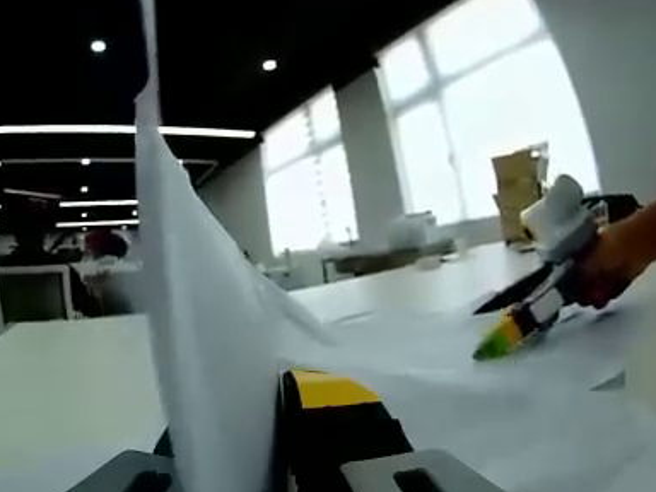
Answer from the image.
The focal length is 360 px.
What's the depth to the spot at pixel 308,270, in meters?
3.87
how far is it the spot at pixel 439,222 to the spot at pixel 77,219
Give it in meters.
5.31
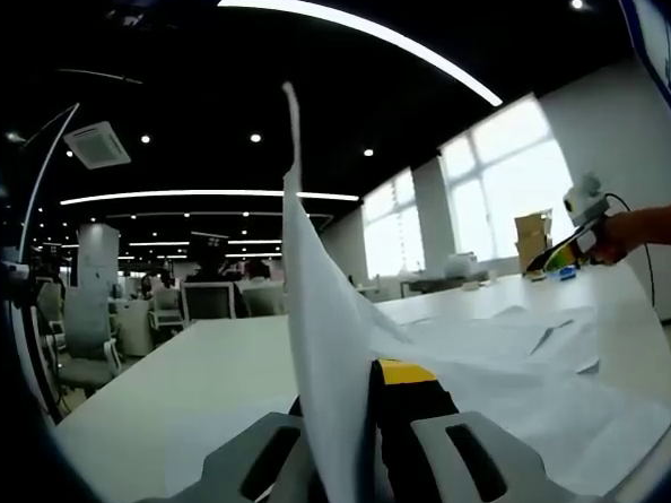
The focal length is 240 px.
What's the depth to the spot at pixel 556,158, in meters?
1.47
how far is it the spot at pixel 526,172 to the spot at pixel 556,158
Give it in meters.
0.41
